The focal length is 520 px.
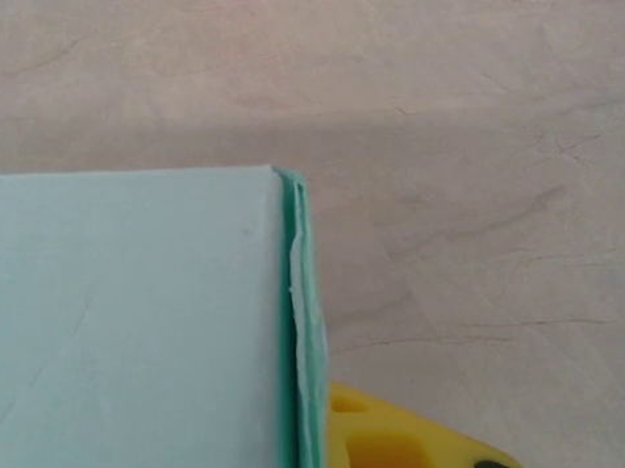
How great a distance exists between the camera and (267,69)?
1.103 feet

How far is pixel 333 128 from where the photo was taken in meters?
0.30

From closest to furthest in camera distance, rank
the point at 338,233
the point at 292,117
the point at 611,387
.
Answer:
the point at 611,387
the point at 338,233
the point at 292,117

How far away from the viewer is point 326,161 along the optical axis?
29.3 cm

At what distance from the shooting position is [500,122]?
0.947 ft

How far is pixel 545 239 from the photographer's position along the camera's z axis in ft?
0.83

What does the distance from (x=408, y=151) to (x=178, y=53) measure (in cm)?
18.3

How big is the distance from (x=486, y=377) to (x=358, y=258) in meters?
0.08

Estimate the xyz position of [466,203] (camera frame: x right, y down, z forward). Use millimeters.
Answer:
(78, -16, 267)

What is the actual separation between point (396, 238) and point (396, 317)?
0.04 m

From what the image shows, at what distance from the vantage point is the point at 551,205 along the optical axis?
0.854 ft

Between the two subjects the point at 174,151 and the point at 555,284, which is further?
the point at 174,151

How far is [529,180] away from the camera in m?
0.27

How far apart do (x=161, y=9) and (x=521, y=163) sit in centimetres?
28.6

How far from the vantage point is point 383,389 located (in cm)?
22.9

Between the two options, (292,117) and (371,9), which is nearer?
(292,117)

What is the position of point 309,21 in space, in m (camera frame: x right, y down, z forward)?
(-0.002, -0.147, 0.353)

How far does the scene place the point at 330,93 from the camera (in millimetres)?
317

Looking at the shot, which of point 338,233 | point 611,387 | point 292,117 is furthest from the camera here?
point 292,117

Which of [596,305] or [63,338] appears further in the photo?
[596,305]

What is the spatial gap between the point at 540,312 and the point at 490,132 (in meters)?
0.10

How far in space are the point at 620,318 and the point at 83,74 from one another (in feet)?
1.18

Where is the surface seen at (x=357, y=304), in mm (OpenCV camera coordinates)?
(21, 33, 250)
